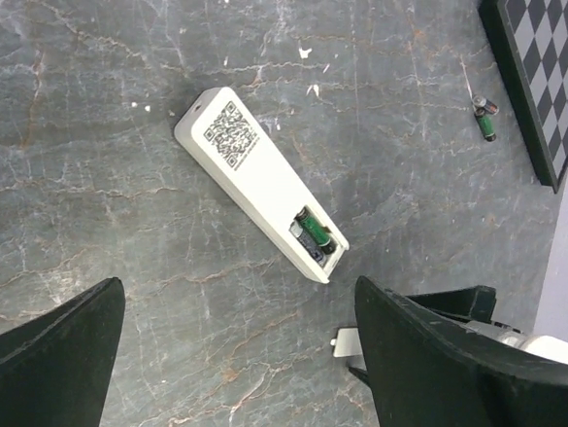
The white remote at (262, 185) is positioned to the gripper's right.
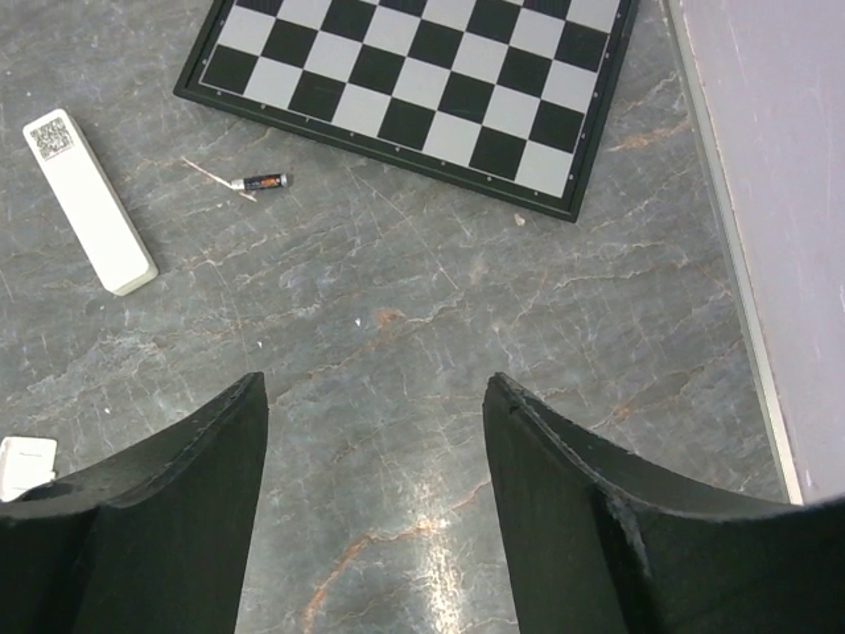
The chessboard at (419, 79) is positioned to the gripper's right.
